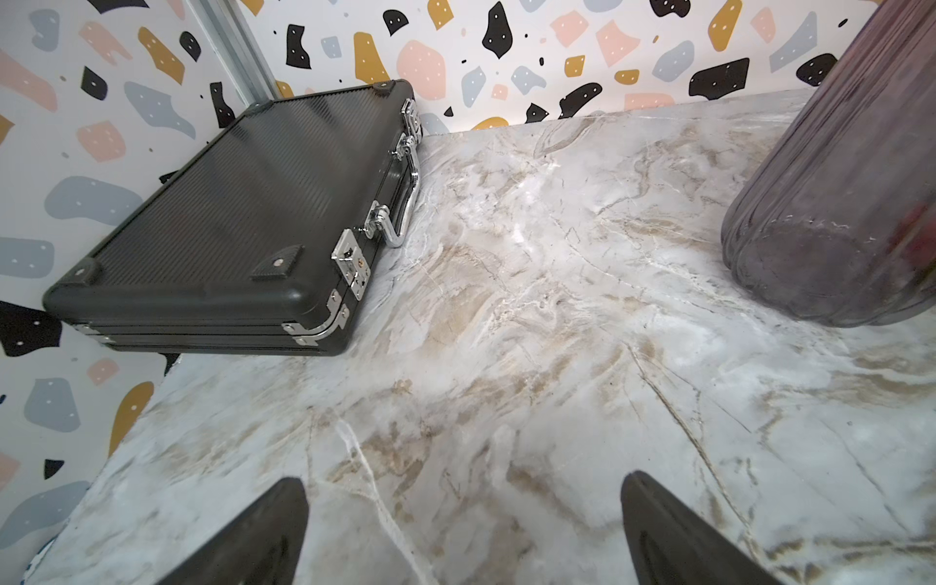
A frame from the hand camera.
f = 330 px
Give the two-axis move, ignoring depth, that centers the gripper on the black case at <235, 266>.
14.2 centimetres left / 1.5 centimetres up.
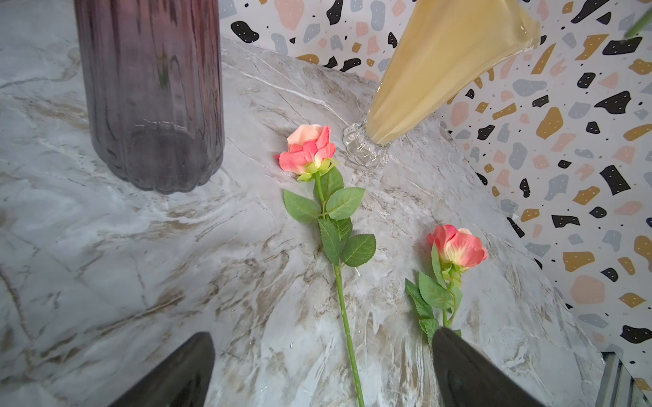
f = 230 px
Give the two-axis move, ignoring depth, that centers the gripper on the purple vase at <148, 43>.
9.9 centimetres left / 11.0 centimetres up.
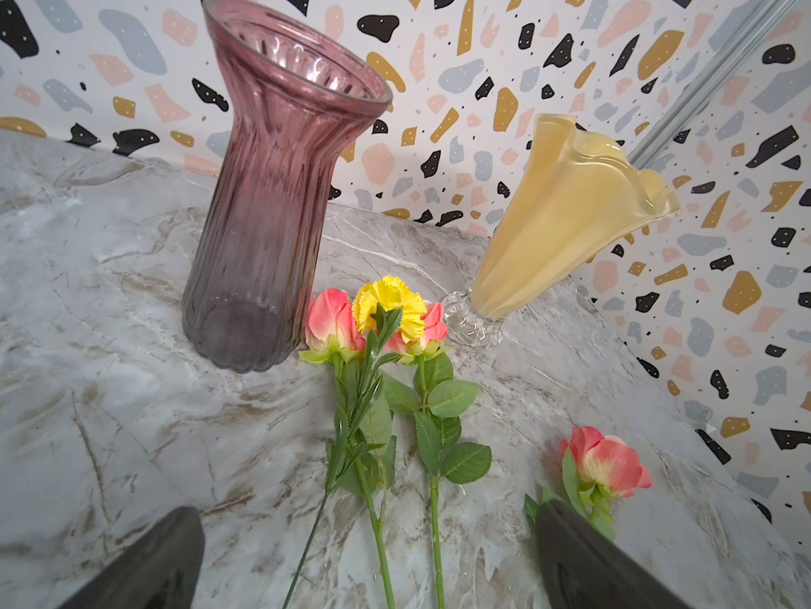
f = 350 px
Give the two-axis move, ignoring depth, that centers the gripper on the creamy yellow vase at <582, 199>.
18.7 centimetres right / 4.1 centimetres up.
